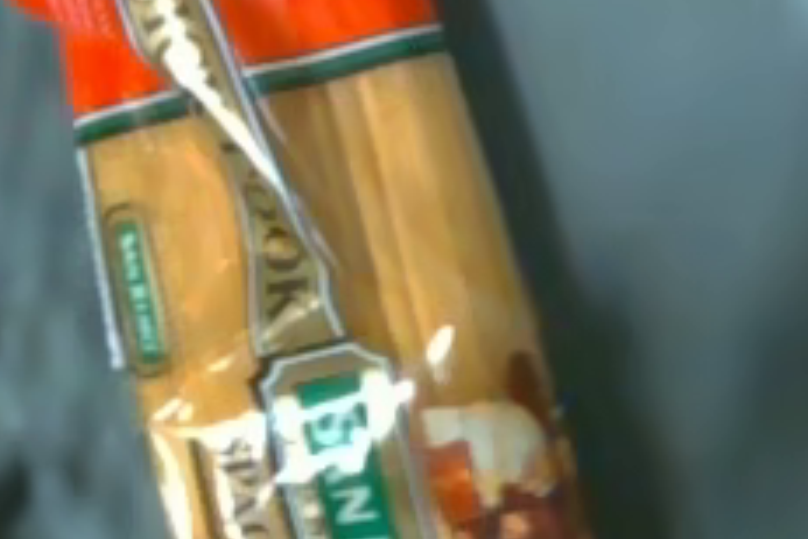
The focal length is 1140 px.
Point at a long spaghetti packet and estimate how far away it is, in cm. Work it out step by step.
Position in the image: (320, 316)
Edge pixels: (143, 387), (513, 269)
Size in pixels = sqrt((513 - 143)^2 + (387 - 269)^2) = 388 px
True size: about 6.9 cm
Depth = focal length * true size / size in pixels = 1140 * 6.9 / 388 = 20.3 cm
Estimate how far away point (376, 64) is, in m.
0.207
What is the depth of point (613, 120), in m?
0.240
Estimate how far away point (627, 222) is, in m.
0.239
